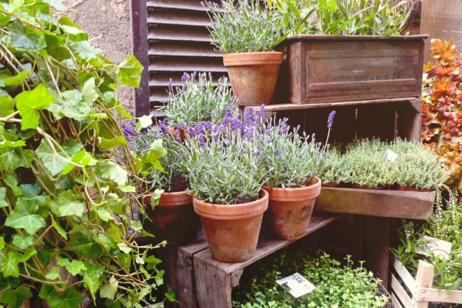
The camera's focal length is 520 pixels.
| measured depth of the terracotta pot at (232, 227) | 102.6 centimeters |
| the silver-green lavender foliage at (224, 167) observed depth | 103.6 centimeters |
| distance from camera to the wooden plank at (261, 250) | 110.8 centimeters |
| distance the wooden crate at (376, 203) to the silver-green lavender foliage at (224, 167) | 46.3 centimeters |
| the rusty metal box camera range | 132.0 centimeters |
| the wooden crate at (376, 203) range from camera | 128.9 centimeters |
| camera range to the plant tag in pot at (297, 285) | 117.9 centimeters |
